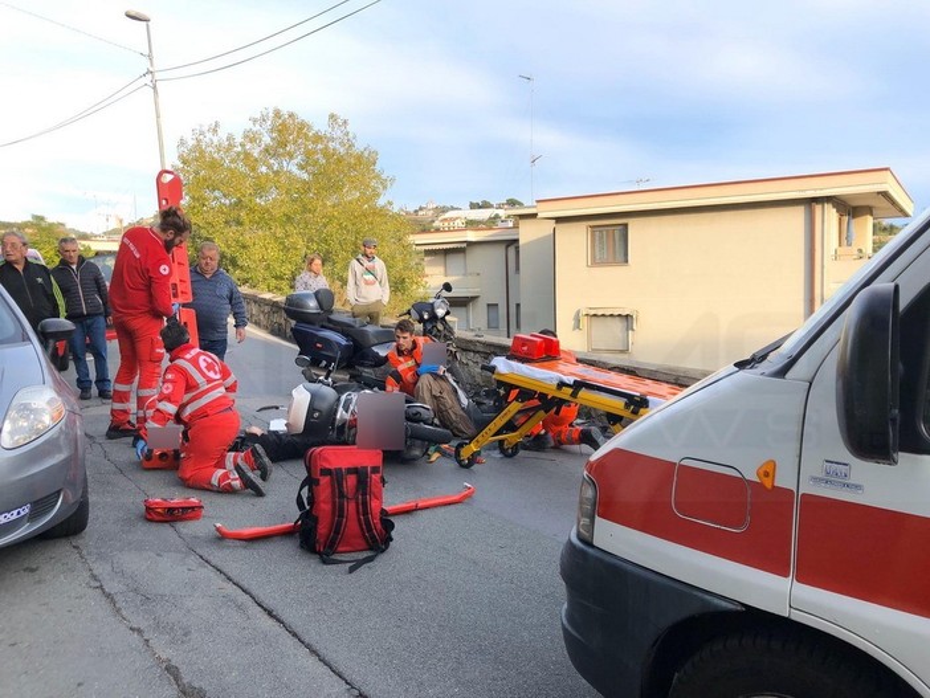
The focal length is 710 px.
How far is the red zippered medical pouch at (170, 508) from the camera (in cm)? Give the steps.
Edge pixels: (144, 510), (203, 509)
Real span ≈ 36.9 cm
Span in pixels = sqrt((203 - 144)^2 + (510 - 509)^2) = 59 px
Distance = focal length * real span / span in pixels = 710 * 36.9 / 59 = 444.1 cm
